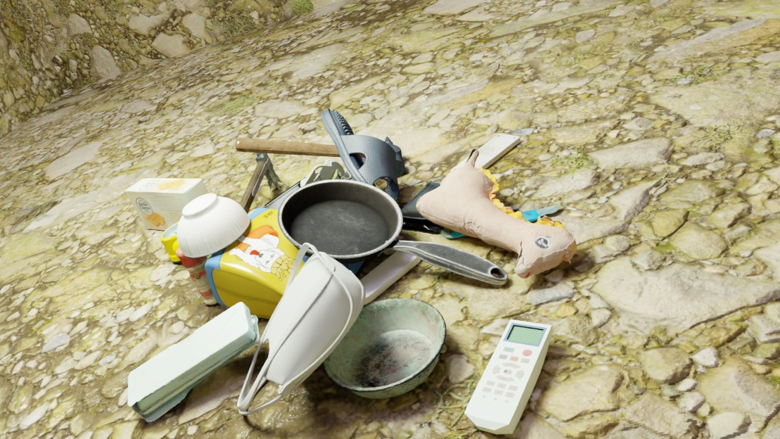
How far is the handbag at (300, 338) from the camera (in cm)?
79.6
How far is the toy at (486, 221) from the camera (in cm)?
92.2
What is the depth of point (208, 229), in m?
0.975
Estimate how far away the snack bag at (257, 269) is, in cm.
99.4
